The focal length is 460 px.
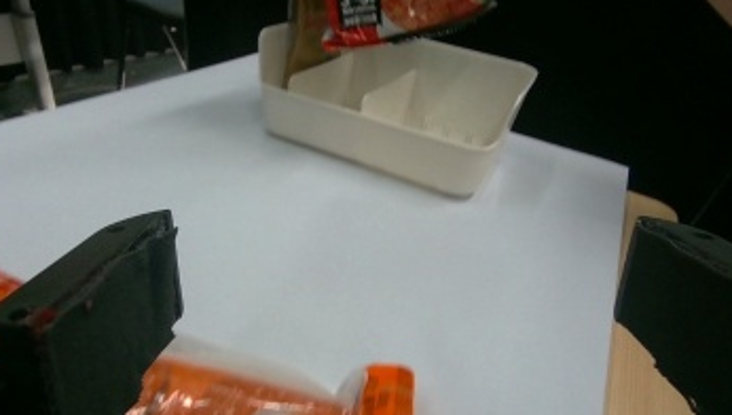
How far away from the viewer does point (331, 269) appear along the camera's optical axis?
28.9 cm

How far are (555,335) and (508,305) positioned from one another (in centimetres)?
3.1

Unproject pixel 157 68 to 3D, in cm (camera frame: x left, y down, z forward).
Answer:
(99.9, -66.4, 217.2)

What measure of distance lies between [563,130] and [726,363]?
0.85 meters

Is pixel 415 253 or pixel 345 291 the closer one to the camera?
pixel 345 291

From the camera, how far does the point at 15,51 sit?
1.45m

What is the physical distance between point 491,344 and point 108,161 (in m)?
0.31

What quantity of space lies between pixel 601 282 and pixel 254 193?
0.26 metres

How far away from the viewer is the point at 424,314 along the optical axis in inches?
10.57

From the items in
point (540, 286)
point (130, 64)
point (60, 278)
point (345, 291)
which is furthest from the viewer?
point (130, 64)

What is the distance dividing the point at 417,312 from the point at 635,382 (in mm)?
138

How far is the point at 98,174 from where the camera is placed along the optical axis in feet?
1.11

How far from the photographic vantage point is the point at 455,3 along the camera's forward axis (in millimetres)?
370

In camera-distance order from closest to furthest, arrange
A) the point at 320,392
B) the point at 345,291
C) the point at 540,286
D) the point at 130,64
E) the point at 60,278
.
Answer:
the point at 60,278 → the point at 320,392 → the point at 345,291 → the point at 540,286 → the point at 130,64

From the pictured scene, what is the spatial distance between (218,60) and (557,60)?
106.5cm

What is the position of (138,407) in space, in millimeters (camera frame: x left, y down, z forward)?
(89, 78, 174)

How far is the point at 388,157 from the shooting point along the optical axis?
392 mm

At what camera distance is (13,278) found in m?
0.22

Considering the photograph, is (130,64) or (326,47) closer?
(326,47)

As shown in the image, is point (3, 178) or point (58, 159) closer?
point (3, 178)

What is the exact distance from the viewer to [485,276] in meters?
0.31

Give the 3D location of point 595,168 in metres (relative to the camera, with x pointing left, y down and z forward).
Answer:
(-0.243, -0.041, 0.490)

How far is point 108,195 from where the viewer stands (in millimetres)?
319
